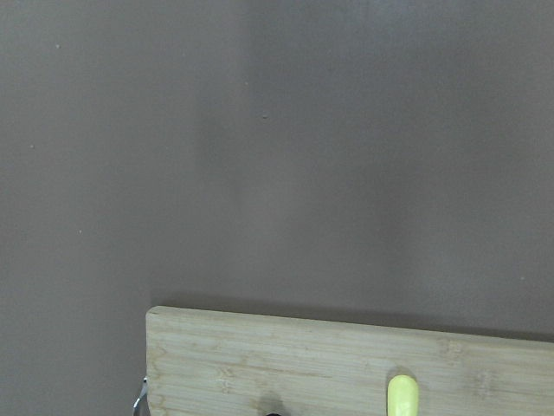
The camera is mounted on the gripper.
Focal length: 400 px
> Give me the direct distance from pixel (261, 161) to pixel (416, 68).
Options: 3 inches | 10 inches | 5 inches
5 inches
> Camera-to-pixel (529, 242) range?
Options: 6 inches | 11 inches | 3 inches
11 inches
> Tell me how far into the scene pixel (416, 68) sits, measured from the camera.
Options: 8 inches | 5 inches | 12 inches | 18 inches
12 inches
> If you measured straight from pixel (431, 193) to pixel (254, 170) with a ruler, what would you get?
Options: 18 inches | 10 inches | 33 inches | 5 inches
5 inches
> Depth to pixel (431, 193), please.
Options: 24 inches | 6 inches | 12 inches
12 inches
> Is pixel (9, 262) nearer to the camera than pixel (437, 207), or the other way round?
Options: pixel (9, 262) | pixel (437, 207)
pixel (437, 207)
